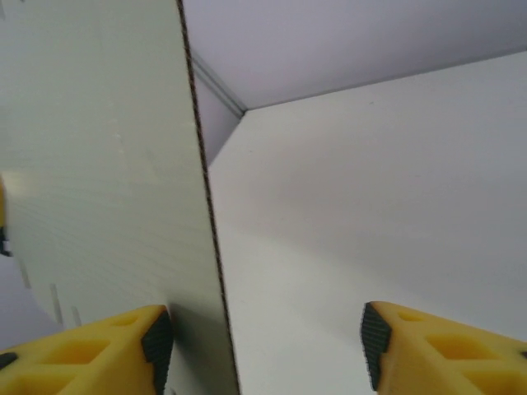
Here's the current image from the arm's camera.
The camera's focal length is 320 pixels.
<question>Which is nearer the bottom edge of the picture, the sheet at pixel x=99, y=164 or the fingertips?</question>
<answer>the fingertips</answer>
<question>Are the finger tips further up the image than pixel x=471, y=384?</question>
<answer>yes</answer>
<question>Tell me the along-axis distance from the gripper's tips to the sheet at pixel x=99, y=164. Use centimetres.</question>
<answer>4.1</answer>
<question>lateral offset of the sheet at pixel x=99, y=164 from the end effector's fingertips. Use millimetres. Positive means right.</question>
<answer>-61</answer>
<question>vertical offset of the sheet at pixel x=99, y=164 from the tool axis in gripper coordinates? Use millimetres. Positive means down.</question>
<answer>-33</answer>
